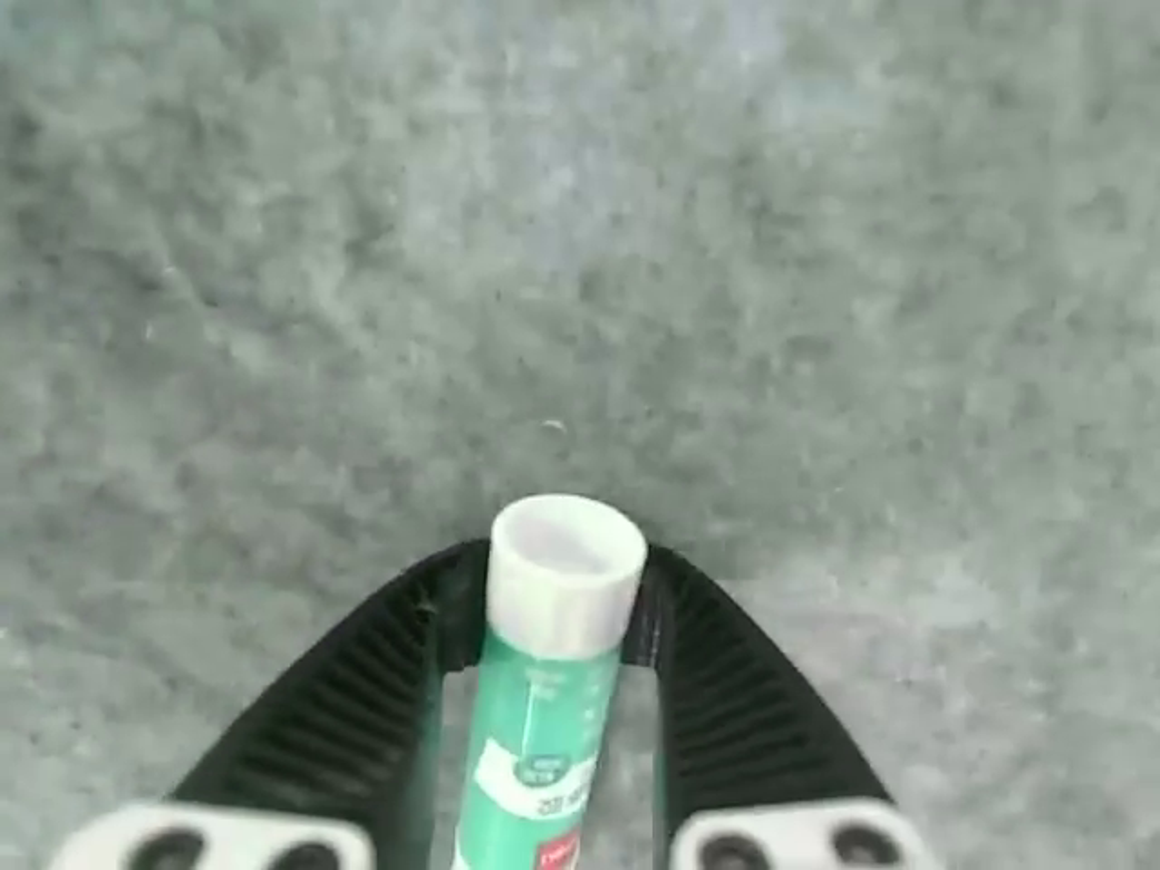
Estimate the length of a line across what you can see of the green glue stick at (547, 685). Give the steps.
Real span ≈ 1.9 cm
Edge pixels: (480, 678), (611, 693)
Span in the image = sqrt((611 - 480)^2 + (693 - 678)^2) = 132 px
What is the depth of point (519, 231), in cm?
9.9
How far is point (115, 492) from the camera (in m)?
0.115
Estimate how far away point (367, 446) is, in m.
0.112
